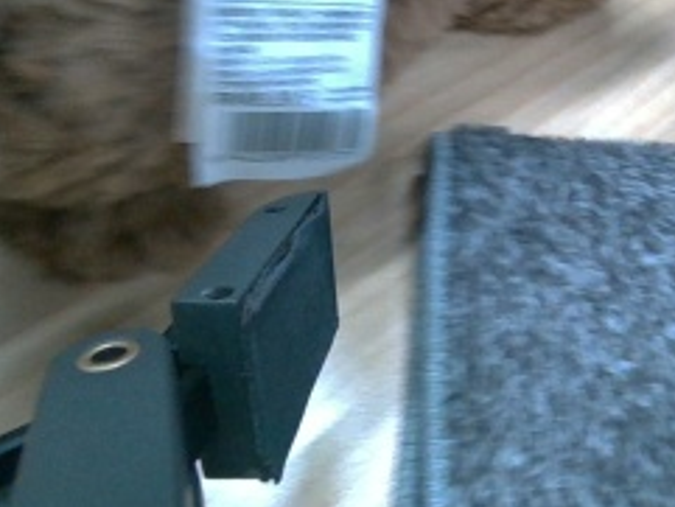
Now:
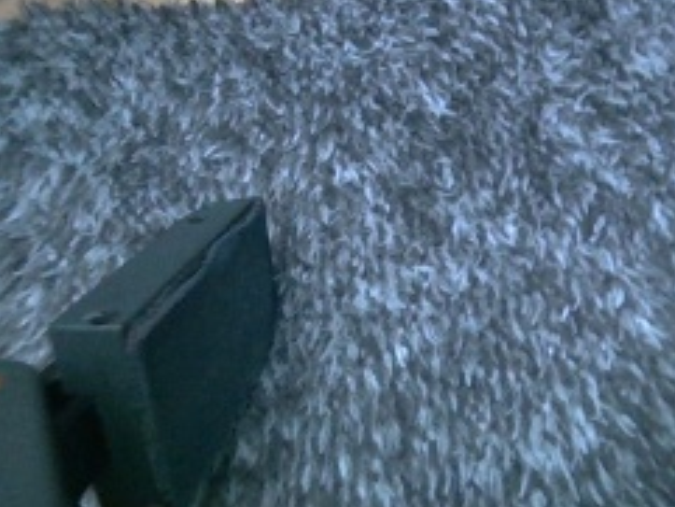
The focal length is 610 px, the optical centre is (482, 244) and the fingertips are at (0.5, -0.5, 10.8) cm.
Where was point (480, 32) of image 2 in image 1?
out of view
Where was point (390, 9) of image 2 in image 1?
[663, 169]
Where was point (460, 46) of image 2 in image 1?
out of view
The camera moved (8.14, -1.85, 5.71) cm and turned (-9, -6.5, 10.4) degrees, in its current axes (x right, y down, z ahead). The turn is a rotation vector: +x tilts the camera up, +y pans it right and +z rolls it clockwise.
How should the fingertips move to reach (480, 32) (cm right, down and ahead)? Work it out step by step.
In image 1: out of view, so can't triangulate
Depth by eye ≈ 11.2 cm
Right of the camera = (x − centre x) × depth ÷ focal length = (480 − 482) × 11.2 ÷ 610 = 0.0 cm
Down from the camera = (y − centre y) × depth ÷ focal length = (32 − 244) × 11.2 ÷ 610 = -3.9 cm
Offset = (right, down, depth) − fingertips = (0.0, -3.9, 11.2) − (0.5, -0.5, 10.8) = (-0.5, -3.4, 0.4) cm
Would closing now pinch that exact spot? no
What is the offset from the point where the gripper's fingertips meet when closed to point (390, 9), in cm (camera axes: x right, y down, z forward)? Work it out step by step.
In image 1: (663, 169)
Lens distortion: small
Without the rotation = (663, 169) rotated by (9, 6.5, -10.4) degrees = (722, 23)
Shift in x = 722 − 390 = 332 px
Pixels from centre = 722 − 482 = 240 px
Depth = (focal length × move right − pixels from centre × move ahead) ÷ shift = (610 × 8.14 − 240 × 5.71) ÷ 332 = (4965.4 − 1370.4) ÷ 332 = 3595 ÷ 332 = 10.8 cm
Right of the camera = (x − centre x) × depth ÷ focal length = (390 − 482) × 10.8 ÷ 610 = -1.6 cm
Down from the camera = (y − centre y) × depth ÷ focal length = (9 − 244) × 10.8 ÷ 610 = -4.2 cm
Offset = (right, down, depth) − fingertips = (-1.6, -4.2, 10.8) − (0.5, -0.5, 10.8) = (-2.1, -3.7, 0.0) cm
Would closing now pinch that exact spot? no
